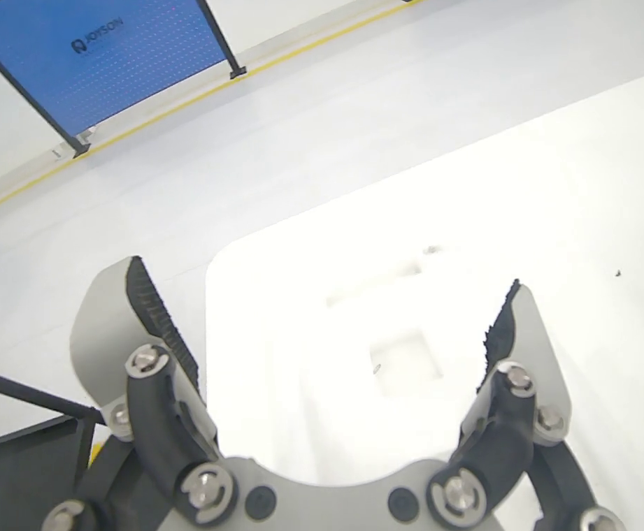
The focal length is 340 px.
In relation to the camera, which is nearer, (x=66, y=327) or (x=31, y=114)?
(x=66, y=327)

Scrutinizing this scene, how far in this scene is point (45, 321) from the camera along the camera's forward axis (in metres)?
1.516

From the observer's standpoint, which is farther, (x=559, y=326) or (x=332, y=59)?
(x=332, y=59)

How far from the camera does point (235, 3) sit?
87.67 inches

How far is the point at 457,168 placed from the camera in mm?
412

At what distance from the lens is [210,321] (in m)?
0.384

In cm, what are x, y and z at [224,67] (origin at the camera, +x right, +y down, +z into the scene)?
(-72.9, -148.4, 249.6)

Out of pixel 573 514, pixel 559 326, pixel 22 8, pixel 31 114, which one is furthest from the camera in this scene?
pixel 31 114

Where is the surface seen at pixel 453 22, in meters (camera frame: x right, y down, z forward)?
(0.803, -1.489, 1.965)

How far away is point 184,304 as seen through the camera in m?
1.296

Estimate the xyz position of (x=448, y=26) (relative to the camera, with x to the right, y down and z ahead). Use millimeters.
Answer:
(768, -1459, 1958)

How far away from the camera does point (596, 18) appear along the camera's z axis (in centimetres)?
157.2

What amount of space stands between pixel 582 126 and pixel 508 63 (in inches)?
60.98

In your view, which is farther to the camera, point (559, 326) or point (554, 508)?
point (559, 326)

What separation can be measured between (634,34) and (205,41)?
2.538m

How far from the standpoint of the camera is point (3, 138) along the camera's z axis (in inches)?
97.89

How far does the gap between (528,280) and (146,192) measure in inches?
81.04

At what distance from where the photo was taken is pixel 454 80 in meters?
1.619

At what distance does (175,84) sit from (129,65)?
0.323 metres

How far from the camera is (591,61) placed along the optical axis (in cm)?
139.6

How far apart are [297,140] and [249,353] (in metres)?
1.583

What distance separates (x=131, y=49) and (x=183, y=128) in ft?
2.285

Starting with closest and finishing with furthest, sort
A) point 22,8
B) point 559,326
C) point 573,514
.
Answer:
1. point 573,514
2. point 559,326
3. point 22,8
